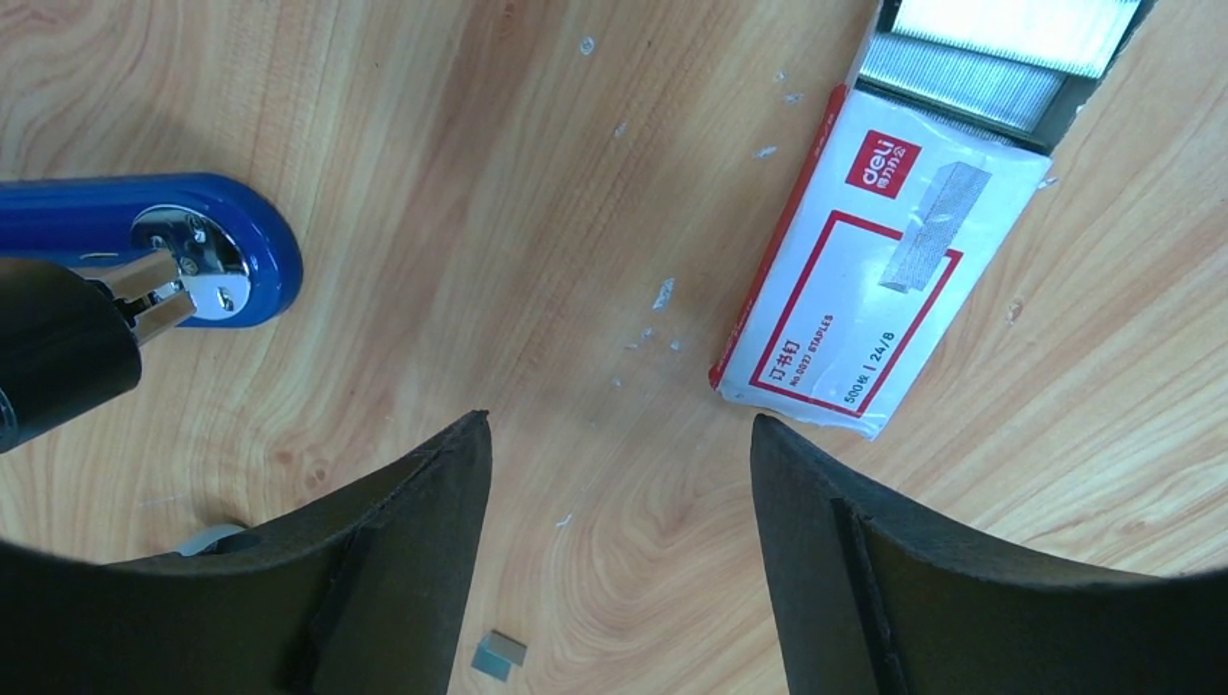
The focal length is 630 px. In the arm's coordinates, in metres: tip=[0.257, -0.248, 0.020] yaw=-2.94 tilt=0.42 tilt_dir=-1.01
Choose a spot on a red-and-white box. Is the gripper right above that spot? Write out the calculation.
Red-and-white box: at (871, 277)
Where the gripper would land: (626, 400)
Gap right in the picture: about 0.049 m
Gap up in the picture: about 0.042 m
Picture right, in the arm's axes = (cos(yaw), sin(yaw)) = (cos(-2.94), sin(-2.94)) = (-0.980, -0.200)
Picture up, in the arm's axes = (-sin(yaw), cos(yaw)) = (0.200, -0.980)
Move = gap right * picture right + gap up * picture up = 0.049 * (-0.980, -0.200) + 0.042 * (0.200, -0.980) = (-0.040, -0.051) m
Target = tip + move = (0.257, -0.248) + (-0.040, -0.051) = (0.217, -0.299) m
Length of the move = sqrt((-0.040)^2 + (-0.051)^2) = 0.065 m
Lined up (within 0.02 m)? 0.065 >= 0.02, so no
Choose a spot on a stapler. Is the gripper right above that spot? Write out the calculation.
Stapler: at (249, 216)
Where the gripper would land: (626, 400)
Gap right in the picture: about -0.085 m
Gap up in the picture: about 0.046 m
Picture right, in the arm's axes = (cos(yaw), sin(yaw)) = (cos(-2.94), sin(-2.94)) = (-0.980, -0.200)
Picture up, in the arm's axes = (-sin(yaw), cos(yaw)) = (0.200, -0.980)
Move = gap right * picture right + gap up * picture up = -0.085 * (-0.980, -0.200) + 0.046 * (0.200, -0.980) = (0.092, -0.028) m
Target = tip + move = (0.257, -0.248) + (0.092, -0.028) = (0.349, -0.276) m
Length of the move = sqrt(0.092^2 + (-0.028)^2) = 0.096 m
Lined up (within 0.02 m)? 0.096 >= 0.02, so no
